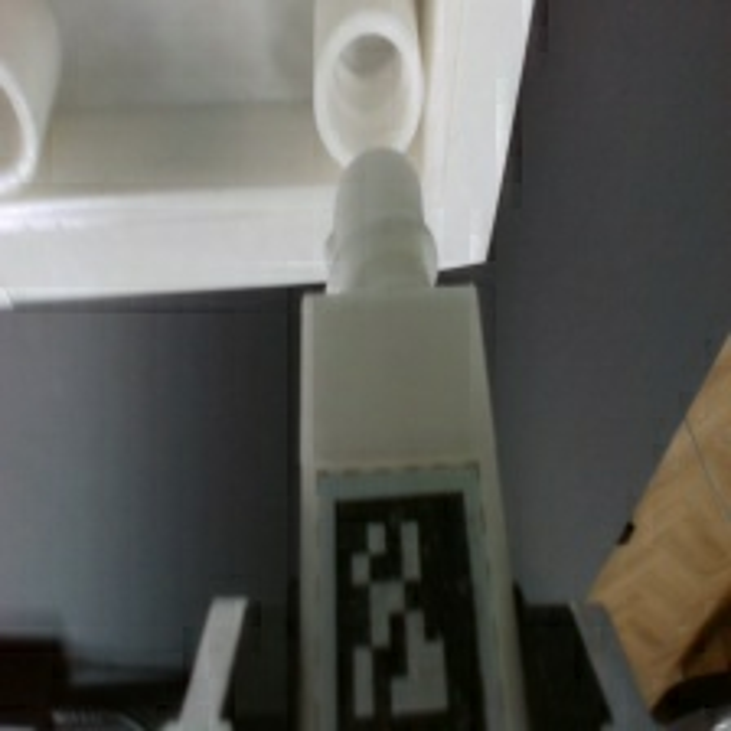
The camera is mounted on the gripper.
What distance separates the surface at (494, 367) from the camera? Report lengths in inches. 10.9
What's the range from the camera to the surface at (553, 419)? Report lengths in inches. 12.0
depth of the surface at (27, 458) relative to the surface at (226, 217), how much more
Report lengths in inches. 4.2
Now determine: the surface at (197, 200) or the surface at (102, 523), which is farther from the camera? surface at (102, 523)
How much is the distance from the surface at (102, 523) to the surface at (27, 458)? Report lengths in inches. 2.0
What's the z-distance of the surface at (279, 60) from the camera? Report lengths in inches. 7.1
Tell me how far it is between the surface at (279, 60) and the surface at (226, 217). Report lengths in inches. 1.4
